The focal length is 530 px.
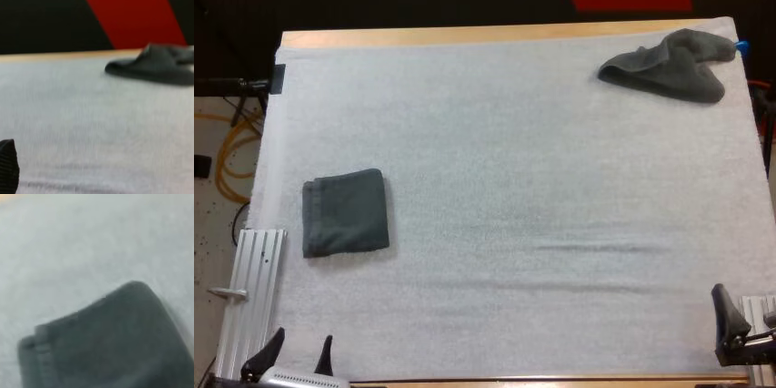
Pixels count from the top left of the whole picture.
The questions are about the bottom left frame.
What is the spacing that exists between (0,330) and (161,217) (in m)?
0.215

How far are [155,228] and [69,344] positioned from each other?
0.186 m

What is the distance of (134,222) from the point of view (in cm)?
60.3

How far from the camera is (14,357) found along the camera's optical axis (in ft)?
1.690

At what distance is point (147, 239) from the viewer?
22.64 inches

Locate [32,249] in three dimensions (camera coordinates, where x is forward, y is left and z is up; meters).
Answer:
(0.631, 0.075, 0.048)

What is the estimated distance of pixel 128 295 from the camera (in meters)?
0.486

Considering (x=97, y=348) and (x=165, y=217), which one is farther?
(x=165, y=217)

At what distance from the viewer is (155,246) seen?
56.5 cm

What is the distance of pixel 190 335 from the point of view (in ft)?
1.530

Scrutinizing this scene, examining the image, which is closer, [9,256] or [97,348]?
[97,348]

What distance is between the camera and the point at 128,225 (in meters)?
0.603

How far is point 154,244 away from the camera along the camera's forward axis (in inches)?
22.33

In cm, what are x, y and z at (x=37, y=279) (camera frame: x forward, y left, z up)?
(59.0, 6.6, 1.3)

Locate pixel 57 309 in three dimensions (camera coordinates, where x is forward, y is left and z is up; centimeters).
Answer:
(54.4, 4.1, -1.9)

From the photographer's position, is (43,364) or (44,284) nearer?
(43,364)

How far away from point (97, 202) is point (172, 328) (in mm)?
258

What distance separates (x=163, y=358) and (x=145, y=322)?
0.044 m

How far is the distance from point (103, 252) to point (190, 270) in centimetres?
10.8

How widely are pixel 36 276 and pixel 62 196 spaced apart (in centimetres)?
14.3

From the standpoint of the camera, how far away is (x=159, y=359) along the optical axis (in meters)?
0.423
